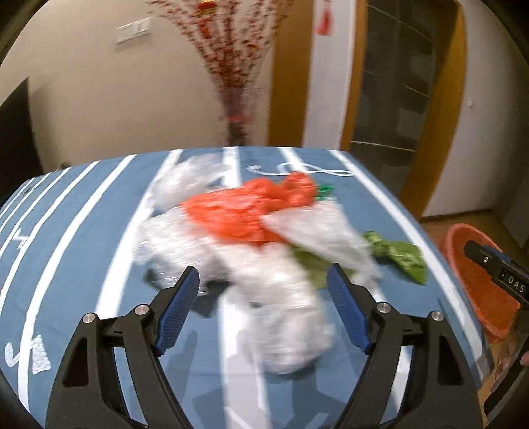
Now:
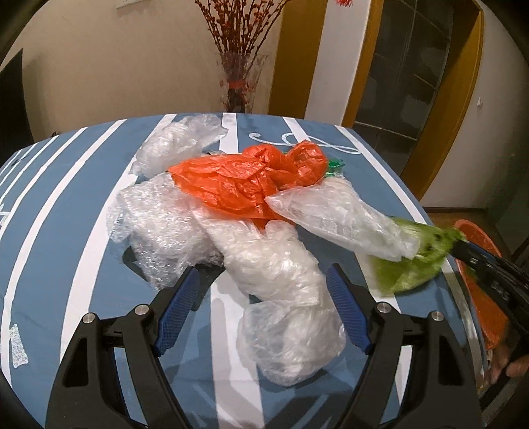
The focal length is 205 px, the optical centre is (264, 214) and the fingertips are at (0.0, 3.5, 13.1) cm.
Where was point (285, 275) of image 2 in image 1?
[280, 284]
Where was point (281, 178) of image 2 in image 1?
[275, 206]
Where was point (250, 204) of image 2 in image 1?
[249, 229]
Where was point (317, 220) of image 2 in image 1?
[304, 236]
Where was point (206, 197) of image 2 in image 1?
[213, 226]
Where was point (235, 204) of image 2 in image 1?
[237, 231]
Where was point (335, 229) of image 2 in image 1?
[318, 243]
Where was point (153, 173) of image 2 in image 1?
[167, 207]
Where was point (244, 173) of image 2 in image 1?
[244, 205]
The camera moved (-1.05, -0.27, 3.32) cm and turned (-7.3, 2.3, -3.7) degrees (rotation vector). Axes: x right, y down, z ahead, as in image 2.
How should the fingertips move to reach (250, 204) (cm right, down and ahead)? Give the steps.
In image 1: (249, 229)
Lens distortion: small
With the camera's turn undone = (249, 229) rotated by (7.3, -2.3, 3.7) degrees = (241, 202)
Disparity in x = 241 - 250 = -9 px, too small to triangulate
Depth ~ 15.6 cm
Right of the camera = (x - centre x) * depth / focal length = (250 - 264) * 15.6 / 205 = -1.1 cm
Down from the camera = (y - centre y) * depth / focal length = (204 - 214) * 15.6 / 205 = -0.8 cm
Offset = (right, down, depth) - fingertips = (-1.1, -0.8, 15.6) - (0.0, 3.5, 13.1) = (-1.1, -4.3, 2.5) cm
If I closed now, would that point be between the fingertips? no
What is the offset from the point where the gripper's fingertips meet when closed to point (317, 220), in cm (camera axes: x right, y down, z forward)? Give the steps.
In image 1: (304, 236)
Lens distortion: small
With the camera's turn undone = (304, 236) rotated by (7.3, -2.3, 3.7) degrees = (295, 212)
Disparity in x = 295 - 317 = -22 px
Pixels from centre = 295 - 264 = 31 px
Depth = (focal length * move right - pixels from centre * move ahead) / disparity = (205 * (-1.05) - 31 * 3.32) / (-22) = (-215.25 - 102.92) / (-22) = -318.17 / (-22) = 14.5 cm
Right of the camera ~ 3.9 cm
Down from the camera ~ 0.4 cm
Offset = (right, down, depth) - fingertips = (3.9, 0.4, 14.5) - (0.0, 3.5, 13.1) = (3.9, -3.1, 1.4) cm
If I closed now, would that point be between the fingertips? no
